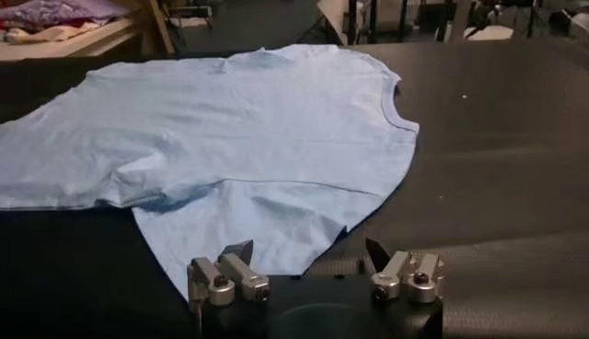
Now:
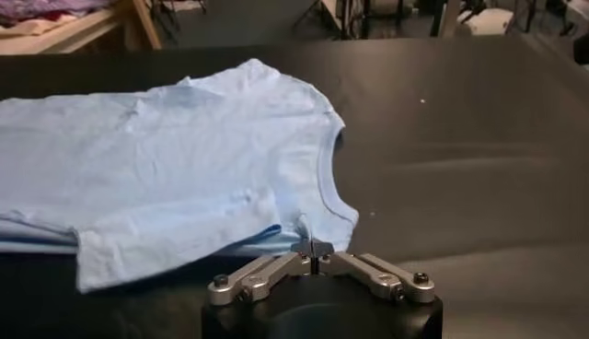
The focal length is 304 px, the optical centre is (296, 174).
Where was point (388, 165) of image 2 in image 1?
[441, 153]
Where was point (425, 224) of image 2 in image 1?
[491, 206]
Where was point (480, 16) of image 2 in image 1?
[484, 31]
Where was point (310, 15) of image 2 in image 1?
[314, 32]
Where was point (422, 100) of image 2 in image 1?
[463, 95]
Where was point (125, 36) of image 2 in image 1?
[142, 45]
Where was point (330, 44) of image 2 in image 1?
[359, 47]
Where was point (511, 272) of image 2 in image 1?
out of view
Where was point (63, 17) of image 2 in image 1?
[86, 24]
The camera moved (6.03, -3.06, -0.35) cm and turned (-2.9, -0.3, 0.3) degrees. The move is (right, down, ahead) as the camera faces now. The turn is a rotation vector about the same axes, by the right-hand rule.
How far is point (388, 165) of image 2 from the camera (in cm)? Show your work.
Same point in image 1: (441, 153)
Lens distortion: small
Without the rotation = (441, 153) rotated by (2.9, 0.3, -0.3) degrees = (444, 137)
Disparity in x = 444 − 388 = 56 px
Pixels from centre = 444 − 296 = 148 px
Depth = (focal length × move right − pixels from centre × move ahead) / disparity = (304 × 6.03 − 148 × (-0.35)) / 56 = (1833.12 − (-51.8)) / 56 = 1884.92 / 56 = 33.7 cm
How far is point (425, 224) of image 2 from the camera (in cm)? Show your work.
Same point in image 1: (491, 206)
Lens distortion: small
Without the rotation = (491, 206) rotated by (2.9, 0.3, -0.3) degrees = (493, 190)
Disparity in x = 493 − 425 = 68 px
Pixels from centre = 493 − 296 = 197 px
Depth = (focal length × move right − pixels from centre × move ahead) / disparity = (304 × 6.03 − 197 × (-0.35)) / 68 = (1833.12 − (-68.95)) / 68 = 1902.07 / 68 = 28.0 cm
